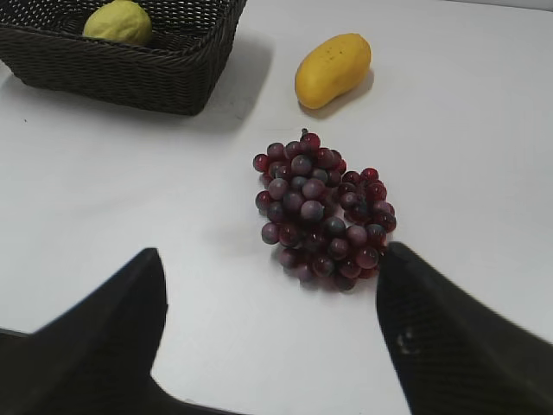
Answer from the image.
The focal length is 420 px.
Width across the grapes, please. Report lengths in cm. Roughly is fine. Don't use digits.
Eleven centimetres

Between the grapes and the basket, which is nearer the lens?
The grapes

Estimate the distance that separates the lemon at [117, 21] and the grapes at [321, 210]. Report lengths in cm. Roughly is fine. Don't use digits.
Thirty-five centimetres

